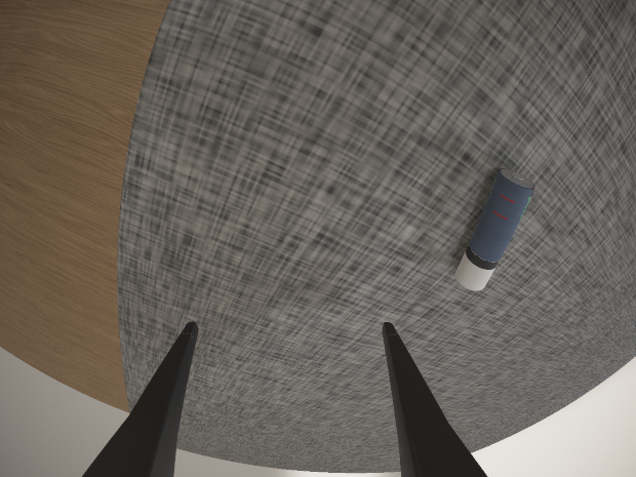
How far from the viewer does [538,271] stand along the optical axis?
0.600 ft

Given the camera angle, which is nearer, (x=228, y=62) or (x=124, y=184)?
(x=228, y=62)

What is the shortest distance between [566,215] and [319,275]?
169mm

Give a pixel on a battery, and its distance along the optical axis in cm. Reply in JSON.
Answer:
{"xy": [494, 228], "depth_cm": 13.6}

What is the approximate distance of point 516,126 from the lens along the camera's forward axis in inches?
4.72

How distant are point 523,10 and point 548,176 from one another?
0.304 ft

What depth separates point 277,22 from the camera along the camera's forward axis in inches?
3.79

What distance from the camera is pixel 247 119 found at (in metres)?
0.122

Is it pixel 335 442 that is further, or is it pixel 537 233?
pixel 335 442

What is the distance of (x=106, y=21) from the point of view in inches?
25.92

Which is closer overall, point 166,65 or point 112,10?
point 166,65

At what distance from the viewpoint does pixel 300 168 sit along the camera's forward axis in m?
0.137

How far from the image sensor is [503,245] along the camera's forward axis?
14.0 centimetres

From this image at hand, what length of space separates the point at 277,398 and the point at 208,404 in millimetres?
102

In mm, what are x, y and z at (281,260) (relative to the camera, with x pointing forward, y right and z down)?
(172, -21, 12)

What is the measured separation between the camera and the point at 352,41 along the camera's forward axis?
0.333 ft

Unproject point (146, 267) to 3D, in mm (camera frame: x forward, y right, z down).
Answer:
(176, -112, 19)

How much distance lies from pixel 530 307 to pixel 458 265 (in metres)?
0.108
